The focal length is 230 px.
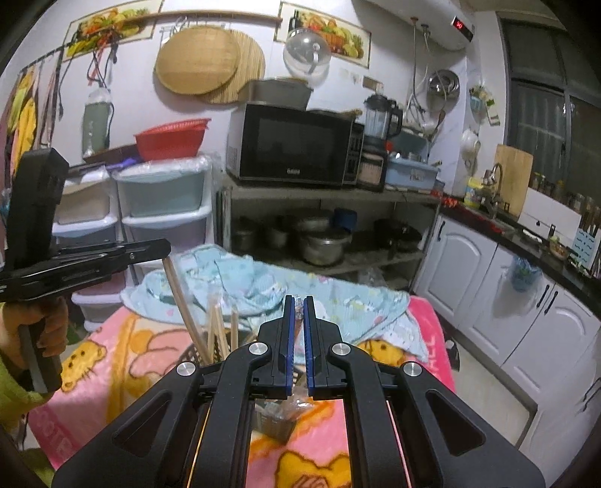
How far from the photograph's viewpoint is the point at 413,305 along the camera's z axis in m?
0.59

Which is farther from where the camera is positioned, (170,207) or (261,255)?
(261,255)

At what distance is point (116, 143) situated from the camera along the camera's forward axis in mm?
724

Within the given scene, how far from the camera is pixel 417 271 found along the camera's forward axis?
135.5 centimetres

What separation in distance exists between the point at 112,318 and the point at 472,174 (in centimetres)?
218.1

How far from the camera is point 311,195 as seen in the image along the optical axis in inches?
32.12

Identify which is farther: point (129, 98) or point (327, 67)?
point (327, 67)

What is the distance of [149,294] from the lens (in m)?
0.49

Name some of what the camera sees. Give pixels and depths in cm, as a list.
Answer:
- chopstick (181,301): 18.5 cm

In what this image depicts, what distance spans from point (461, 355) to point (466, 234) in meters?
0.72

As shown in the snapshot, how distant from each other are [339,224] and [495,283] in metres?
0.93

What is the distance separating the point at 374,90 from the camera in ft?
3.58

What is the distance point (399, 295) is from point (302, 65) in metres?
1.09

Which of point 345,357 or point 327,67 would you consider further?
point 327,67

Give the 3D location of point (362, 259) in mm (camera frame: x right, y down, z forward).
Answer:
(324, 65, 1138)

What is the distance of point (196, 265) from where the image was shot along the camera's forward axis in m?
0.64

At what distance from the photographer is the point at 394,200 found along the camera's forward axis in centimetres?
99.9

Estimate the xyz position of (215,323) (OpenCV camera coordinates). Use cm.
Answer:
(-10.3, 9.7, 26.6)
